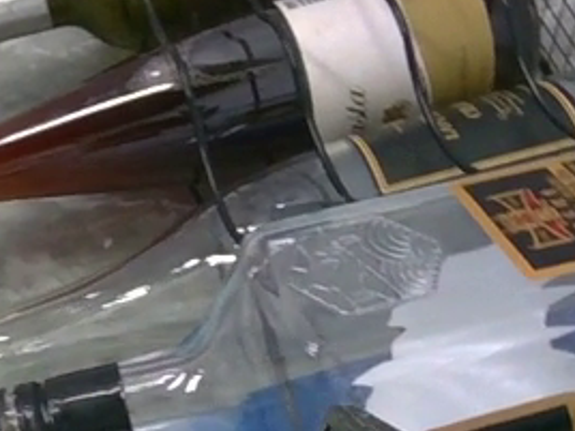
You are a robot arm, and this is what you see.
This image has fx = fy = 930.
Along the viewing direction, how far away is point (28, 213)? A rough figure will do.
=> about 46 cm
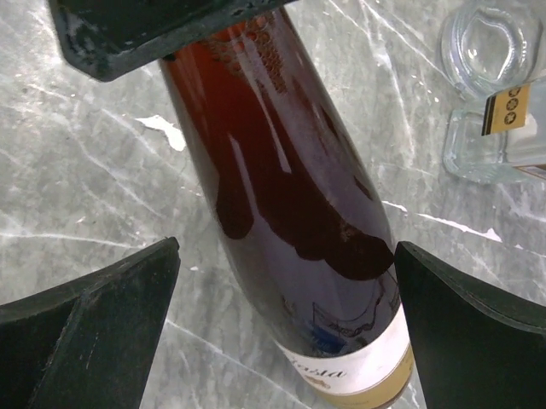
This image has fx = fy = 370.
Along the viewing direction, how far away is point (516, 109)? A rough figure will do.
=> about 25 cm
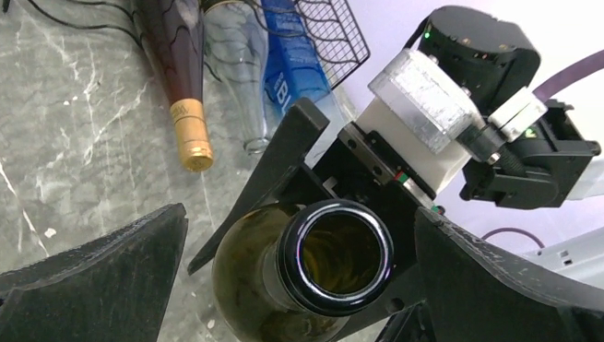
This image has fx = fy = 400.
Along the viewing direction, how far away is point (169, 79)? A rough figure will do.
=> about 38 cm
